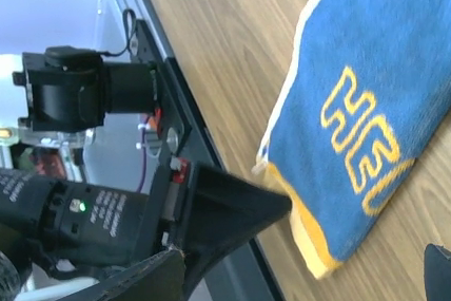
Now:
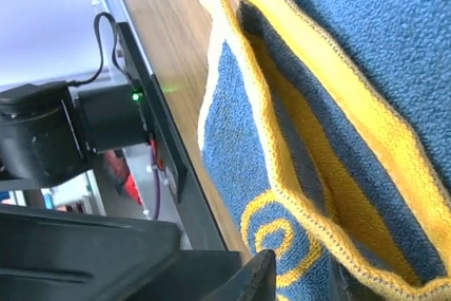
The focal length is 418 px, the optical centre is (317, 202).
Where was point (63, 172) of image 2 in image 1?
[91, 121]
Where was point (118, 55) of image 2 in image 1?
[132, 45]
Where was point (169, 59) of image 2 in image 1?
[203, 31]
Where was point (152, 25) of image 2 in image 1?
[189, 9]
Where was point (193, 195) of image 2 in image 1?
[197, 148]
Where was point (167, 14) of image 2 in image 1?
out of view
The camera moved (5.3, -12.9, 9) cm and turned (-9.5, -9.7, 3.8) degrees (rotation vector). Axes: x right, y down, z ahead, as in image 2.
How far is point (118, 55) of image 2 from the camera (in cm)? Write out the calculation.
Same point in image 1: (132, 45)
Lens distortion: small
Corrected for the turn = (132, 45) rotated by (9.5, 9.7, -3.8) degrees = (189, -16)
Parallax in x = 189 - 118 = 71 px
Pixels from centre = 189 - 317 = -128 px
Depth = (focal length · move right - pixels from centre · move ahead) / parallax = (418 · 5.3 - (-128) · 9) / 71 = (2215.4 - (-1152)) / 71 = 3367.4 / 71 = 47.4 cm
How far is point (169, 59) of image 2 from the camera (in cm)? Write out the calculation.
Same point in image 1: (203, 31)
Lens distortion: small
Corrected for the turn = (203, 31) rotated by (9.5, 9.7, -3.8) degrees = (256, -42)
Parallax in y = -42 - 59 = -101 px
Pixels from centre = -42 - 202 = -244 px
Depth = (focal length · move down - pixels from centre · move ahead) / parallax = (418 · (-12.9) - (-244) · 9) / (-101) = (-5392.2 - (-2196)) / (-101) = -3196.2 / (-101) = 31.6 cm
